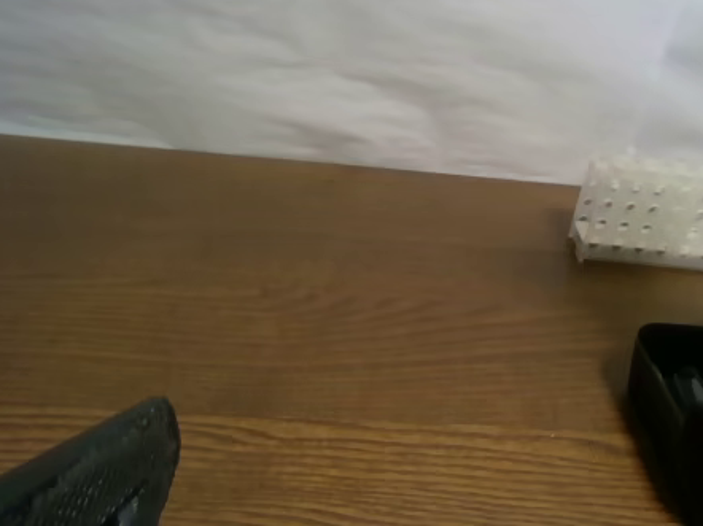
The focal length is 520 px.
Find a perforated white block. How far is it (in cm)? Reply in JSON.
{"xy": [667, 213], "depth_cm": 46.6}
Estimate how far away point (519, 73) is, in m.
0.578
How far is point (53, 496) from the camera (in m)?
0.066
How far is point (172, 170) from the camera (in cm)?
56.0
